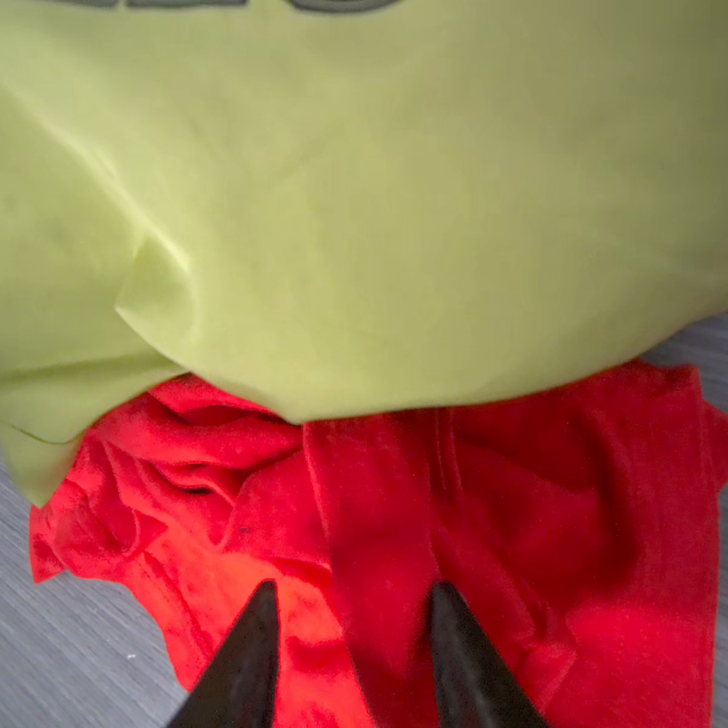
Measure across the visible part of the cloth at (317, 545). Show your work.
True size: about 28.7 cm
Edge pixels: (31, 545), (717, 545)
Size in the image = 717 - 31 = 686 px
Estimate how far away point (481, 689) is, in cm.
6.3
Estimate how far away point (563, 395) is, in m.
0.135
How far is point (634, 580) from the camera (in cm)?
12.0
